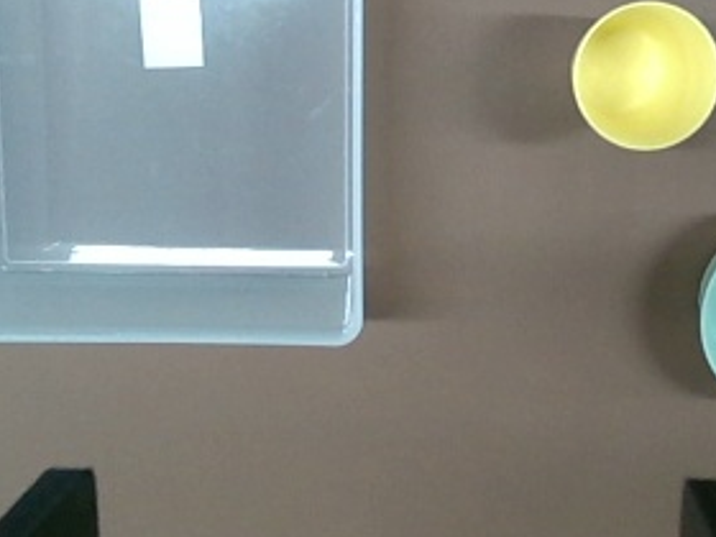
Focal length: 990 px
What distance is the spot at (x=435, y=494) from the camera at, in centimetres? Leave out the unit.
64.5

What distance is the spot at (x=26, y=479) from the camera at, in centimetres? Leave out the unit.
66.1

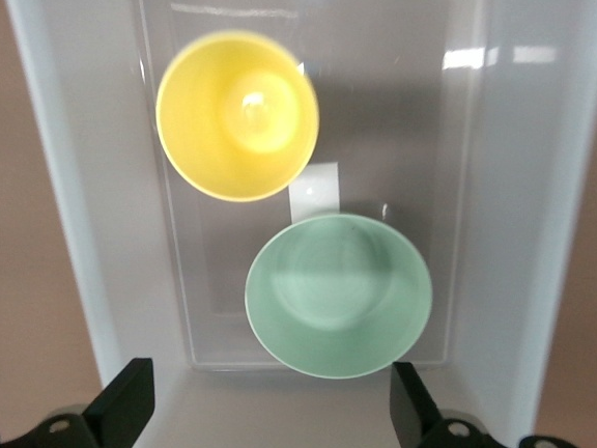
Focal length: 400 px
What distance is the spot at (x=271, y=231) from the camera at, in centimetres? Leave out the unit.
29.8

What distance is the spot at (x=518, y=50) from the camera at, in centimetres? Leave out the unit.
22.0

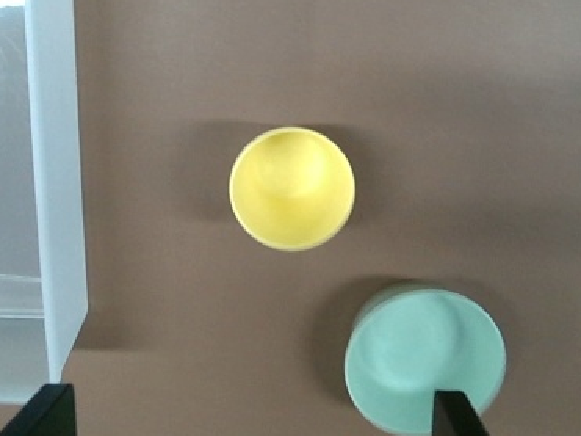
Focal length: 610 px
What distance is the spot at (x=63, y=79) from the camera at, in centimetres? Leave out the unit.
39.2

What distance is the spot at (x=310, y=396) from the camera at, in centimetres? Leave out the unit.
50.5

